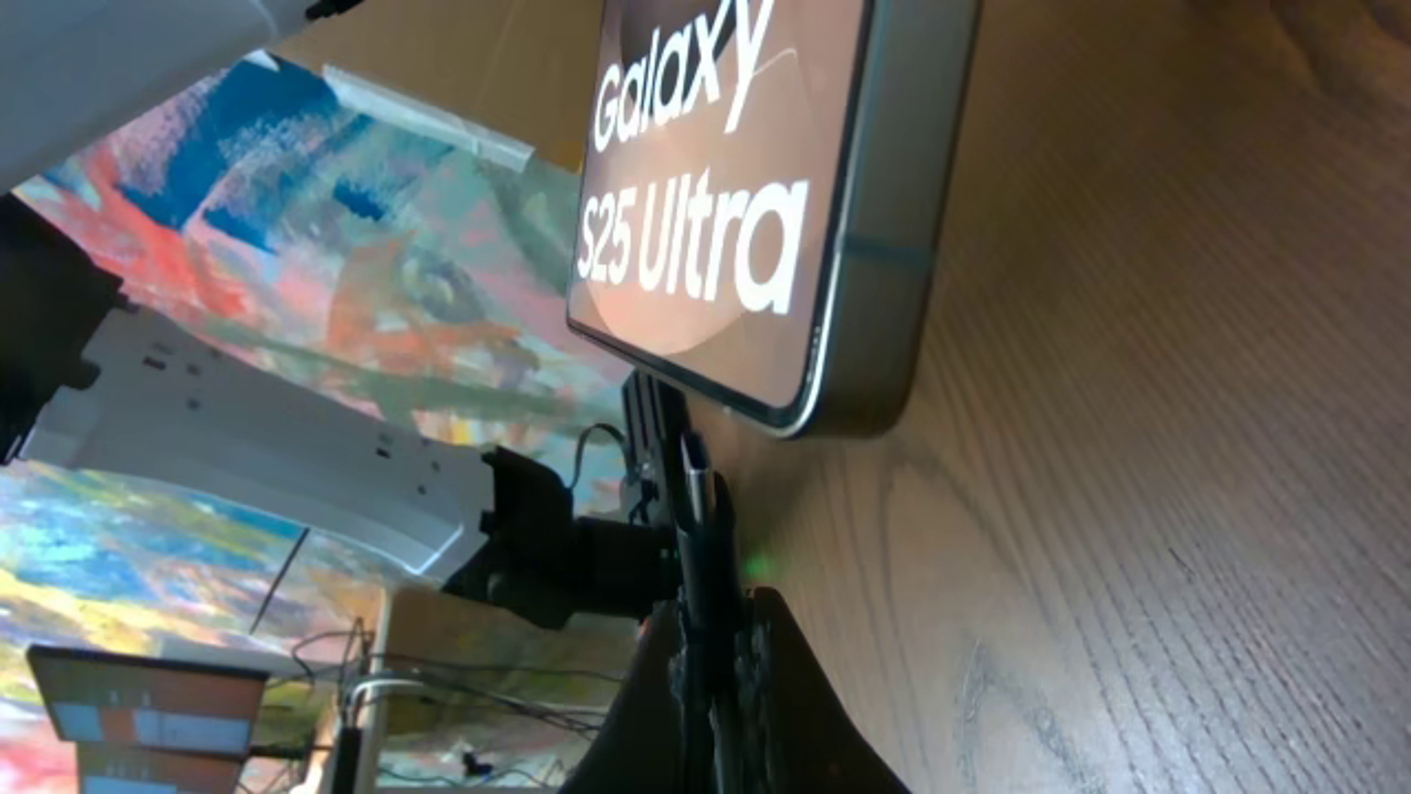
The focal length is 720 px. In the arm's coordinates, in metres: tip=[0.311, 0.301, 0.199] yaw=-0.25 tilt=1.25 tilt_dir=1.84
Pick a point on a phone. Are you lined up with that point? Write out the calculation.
Phone: at (777, 102)
Where the gripper would land if it went straight down: (1336, 747)
Offset right in the image ≈ 0.054 m, after correcting for the viewing angle (in raw pixels, the point is left of the landing spot)
Offset up in the image ≈ 0.032 m
Image right, in the arm's axes = (cos(yaw), sin(yaw)) = (cos(-0.25), sin(-0.25)) = (0.969, -0.247)
Image up, in the arm's axes = (-sin(yaw), cos(yaw)) = (0.247, 0.969)
Move = offset right × image right + offset up × image up = 0.054 × (0.969, -0.247) + 0.032 × (0.247, 0.969) = (0.060, 0.018) m
New position = tip + move = (0.311, 0.301) + (0.060, 0.018) = (0.371, 0.319) m
Distance to move = √(0.060² + 0.018²) = 0.063 m
Lined up (within 0.02 m)? 0.063 ≥ 0.02, so no
